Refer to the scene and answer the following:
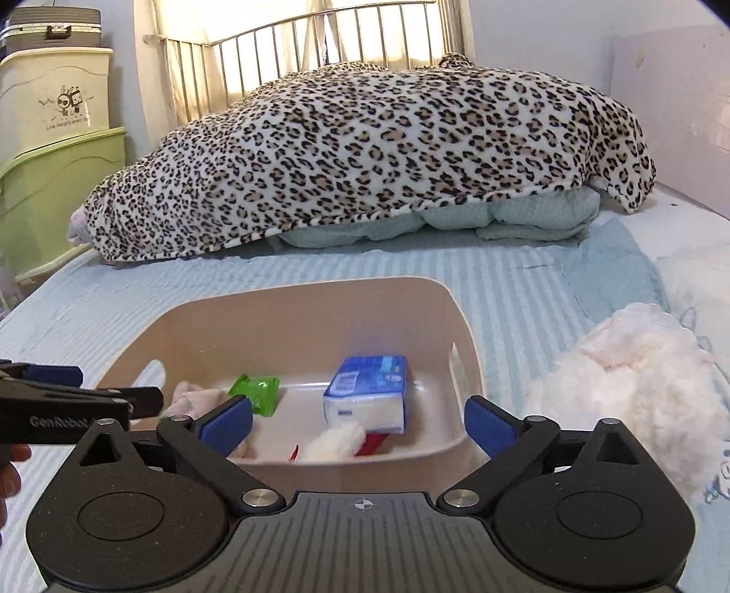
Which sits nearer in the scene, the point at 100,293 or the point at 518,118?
the point at 518,118

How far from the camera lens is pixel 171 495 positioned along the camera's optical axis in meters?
0.05

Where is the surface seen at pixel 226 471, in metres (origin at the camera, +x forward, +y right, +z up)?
(0.065, -0.030, -0.033)

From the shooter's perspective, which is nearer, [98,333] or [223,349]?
[223,349]

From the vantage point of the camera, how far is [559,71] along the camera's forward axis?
2.795 ft

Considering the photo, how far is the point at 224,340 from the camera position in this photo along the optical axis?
14.06 inches

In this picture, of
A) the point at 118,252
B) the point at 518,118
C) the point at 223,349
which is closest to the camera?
the point at 223,349

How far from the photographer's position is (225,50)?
1454 mm

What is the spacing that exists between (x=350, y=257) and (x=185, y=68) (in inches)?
67.35

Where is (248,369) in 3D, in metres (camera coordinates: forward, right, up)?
(0.373, -0.130, -0.056)

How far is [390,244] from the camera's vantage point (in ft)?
2.24

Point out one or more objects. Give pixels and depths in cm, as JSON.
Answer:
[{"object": "bin", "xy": [292, 306], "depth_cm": 33.7}, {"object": "fluffy cloth", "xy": [639, 365], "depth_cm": 18.2}]

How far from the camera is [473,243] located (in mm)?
647

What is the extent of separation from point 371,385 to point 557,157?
0.52 m

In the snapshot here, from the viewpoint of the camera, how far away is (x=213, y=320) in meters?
0.35

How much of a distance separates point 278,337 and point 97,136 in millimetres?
1429

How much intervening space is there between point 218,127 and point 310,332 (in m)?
0.63

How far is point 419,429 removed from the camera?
299 mm
